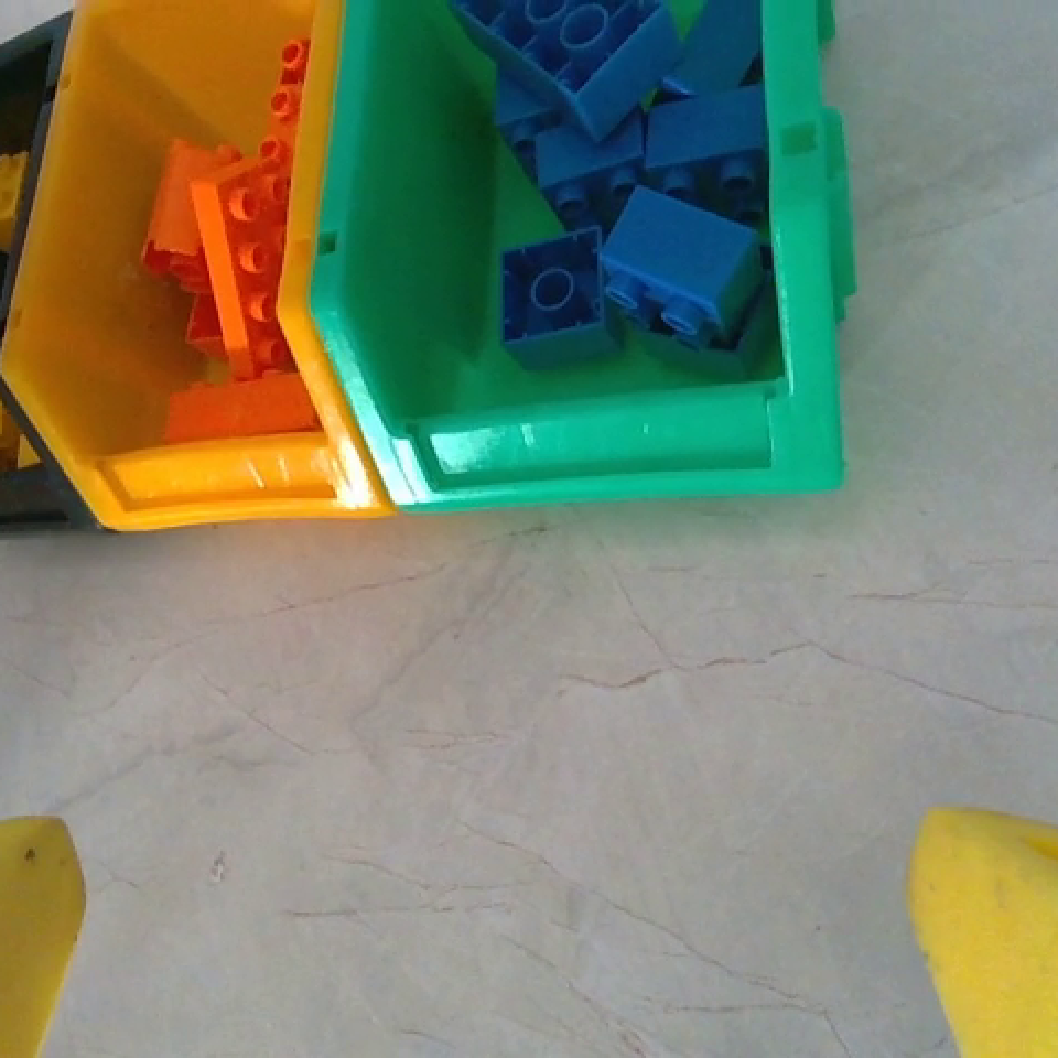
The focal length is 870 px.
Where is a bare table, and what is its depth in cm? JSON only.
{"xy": [664, 730], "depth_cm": 23.2}
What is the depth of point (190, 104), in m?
0.328
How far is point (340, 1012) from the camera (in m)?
0.258
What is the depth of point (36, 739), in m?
0.345
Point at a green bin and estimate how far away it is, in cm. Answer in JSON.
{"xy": [618, 452], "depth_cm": 21.6}
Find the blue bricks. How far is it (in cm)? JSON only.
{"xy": [677, 252], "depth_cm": 19.7}
